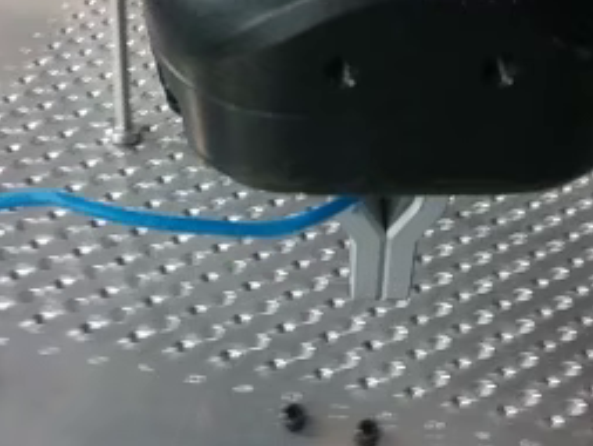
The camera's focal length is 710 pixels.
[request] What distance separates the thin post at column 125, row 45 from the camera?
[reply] That's 35.9 centimetres.
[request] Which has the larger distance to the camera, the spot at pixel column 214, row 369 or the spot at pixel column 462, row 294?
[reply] The spot at pixel column 462, row 294 is farther.
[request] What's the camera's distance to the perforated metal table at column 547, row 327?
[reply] It's roughly 33.3 centimetres from the lens.
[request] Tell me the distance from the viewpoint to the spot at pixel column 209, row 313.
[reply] Depth: 31.6 centimetres.
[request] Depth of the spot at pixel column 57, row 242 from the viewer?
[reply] Estimated at 33.5 centimetres.
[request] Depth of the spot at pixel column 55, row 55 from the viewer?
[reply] Its depth is about 44.5 centimetres.
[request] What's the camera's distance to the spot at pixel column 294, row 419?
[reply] It's about 27.8 centimetres away.
